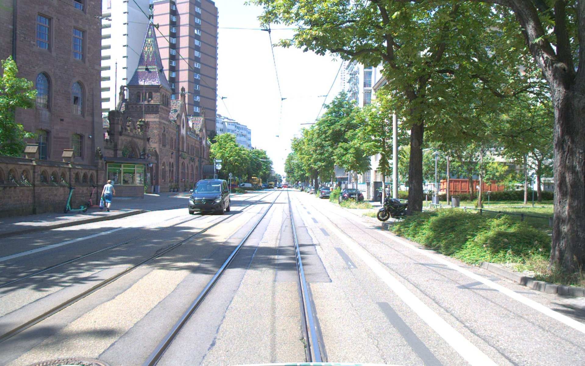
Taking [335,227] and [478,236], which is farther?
[335,227]

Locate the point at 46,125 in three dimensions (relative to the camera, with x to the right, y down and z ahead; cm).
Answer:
(-1746, -360, 3419)

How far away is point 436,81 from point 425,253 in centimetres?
1108

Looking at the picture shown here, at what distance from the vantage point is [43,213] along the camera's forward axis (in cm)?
2141

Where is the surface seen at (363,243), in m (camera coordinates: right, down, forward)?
(1.85, 1.70, 13.84)

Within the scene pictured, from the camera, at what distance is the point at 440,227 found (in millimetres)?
14519

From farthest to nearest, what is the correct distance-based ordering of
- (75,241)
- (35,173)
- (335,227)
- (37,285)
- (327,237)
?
(35,173)
(335,227)
(327,237)
(75,241)
(37,285)

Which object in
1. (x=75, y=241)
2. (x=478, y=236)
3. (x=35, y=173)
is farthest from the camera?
(x=35, y=173)

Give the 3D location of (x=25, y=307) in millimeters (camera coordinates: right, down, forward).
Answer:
(-3383, 1506, 6122)

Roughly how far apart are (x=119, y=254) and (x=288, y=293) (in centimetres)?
515

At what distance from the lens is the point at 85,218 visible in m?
21.1

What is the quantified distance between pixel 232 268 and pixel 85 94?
32.8 metres

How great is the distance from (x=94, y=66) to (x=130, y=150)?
12436 millimetres

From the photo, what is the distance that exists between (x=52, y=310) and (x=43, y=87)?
34246 mm

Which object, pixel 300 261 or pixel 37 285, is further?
pixel 300 261

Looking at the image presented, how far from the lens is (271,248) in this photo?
12189mm

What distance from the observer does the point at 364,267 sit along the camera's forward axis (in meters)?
9.59

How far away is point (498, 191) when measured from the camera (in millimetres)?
47702

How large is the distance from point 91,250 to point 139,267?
296cm

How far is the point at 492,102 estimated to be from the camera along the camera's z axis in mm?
19553

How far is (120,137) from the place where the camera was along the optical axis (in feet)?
155

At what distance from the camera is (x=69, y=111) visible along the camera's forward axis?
3613 cm

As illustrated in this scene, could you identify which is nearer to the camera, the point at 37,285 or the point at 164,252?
the point at 37,285
